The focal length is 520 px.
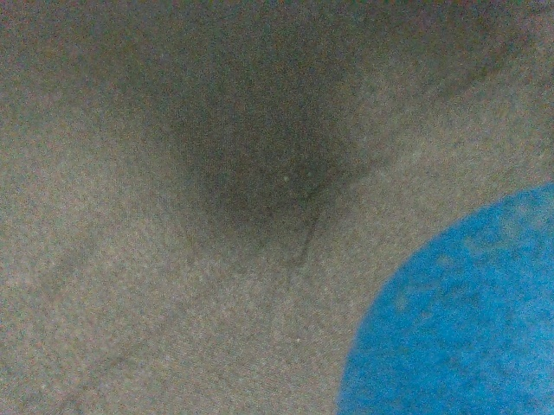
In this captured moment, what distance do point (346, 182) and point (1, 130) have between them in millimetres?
103

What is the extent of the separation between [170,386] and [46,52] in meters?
0.105

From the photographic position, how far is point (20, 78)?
6.20 inches

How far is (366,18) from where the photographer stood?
0.154 metres

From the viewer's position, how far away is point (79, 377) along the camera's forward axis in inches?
6.15

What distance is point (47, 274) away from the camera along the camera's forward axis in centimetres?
15.7

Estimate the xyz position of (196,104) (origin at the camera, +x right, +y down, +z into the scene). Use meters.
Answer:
(-0.024, -0.031, 0.156)

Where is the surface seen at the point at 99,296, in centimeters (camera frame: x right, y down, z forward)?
(-5.3, 2.6, 15.6)

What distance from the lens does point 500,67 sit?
15.3cm

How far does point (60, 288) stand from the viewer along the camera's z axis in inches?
6.17

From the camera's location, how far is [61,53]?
157 millimetres

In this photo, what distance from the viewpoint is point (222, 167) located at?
0.155m

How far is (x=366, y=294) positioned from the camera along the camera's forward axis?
6.06 inches

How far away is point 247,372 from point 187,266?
0.117 ft

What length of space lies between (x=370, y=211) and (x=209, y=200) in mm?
47

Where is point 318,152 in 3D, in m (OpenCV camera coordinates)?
(0.012, -0.016, 0.154)

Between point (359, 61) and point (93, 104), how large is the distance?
79mm

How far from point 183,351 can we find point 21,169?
7.2 centimetres
